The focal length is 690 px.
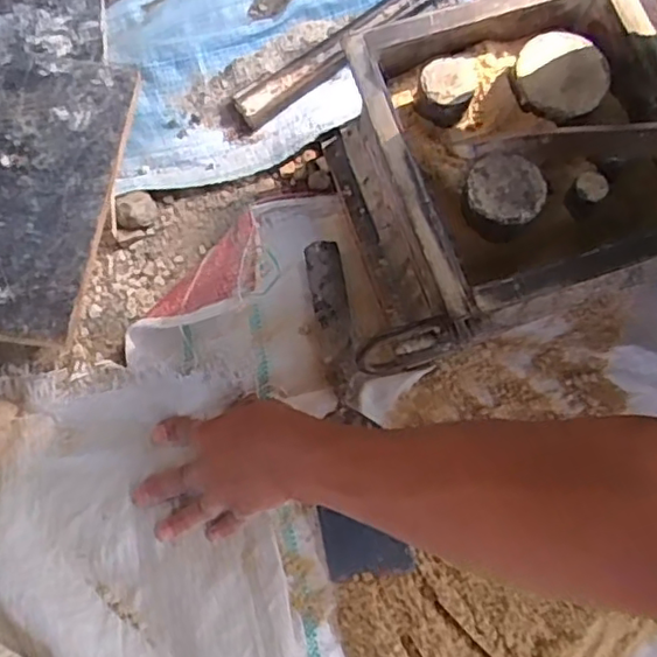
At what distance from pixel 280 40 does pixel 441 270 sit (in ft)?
1.017

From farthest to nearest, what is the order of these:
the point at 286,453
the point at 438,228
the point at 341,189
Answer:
the point at 341,189
the point at 438,228
the point at 286,453

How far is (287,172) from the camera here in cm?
61.8

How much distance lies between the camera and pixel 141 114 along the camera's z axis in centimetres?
61.4

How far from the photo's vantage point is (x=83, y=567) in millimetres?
549

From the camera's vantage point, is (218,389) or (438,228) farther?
(218,389)

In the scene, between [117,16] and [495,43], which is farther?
[117,16]

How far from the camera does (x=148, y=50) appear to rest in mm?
619

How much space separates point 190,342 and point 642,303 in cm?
39.5

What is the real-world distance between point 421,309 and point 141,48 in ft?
1.150

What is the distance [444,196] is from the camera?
1.681 feet

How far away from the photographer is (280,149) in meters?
0.613

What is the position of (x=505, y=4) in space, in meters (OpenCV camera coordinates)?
(0.141, -0.258, 0.528)

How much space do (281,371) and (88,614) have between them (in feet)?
0.752

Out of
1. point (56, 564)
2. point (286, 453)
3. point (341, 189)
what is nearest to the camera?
point (286, 453)

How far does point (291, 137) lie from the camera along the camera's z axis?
613 millimetres

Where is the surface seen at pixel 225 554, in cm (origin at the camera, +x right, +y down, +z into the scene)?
(-7.9, 17.4, 54.6)

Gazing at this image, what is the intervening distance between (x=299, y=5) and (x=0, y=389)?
43.6cm

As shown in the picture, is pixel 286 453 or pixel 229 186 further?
pixel 229 186

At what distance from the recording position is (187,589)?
535 mm

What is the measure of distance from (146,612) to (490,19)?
53.0cm

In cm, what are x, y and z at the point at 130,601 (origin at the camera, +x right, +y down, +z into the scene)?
(-14.9, 20.4, 53.6)

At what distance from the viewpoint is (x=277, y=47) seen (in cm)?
64.0
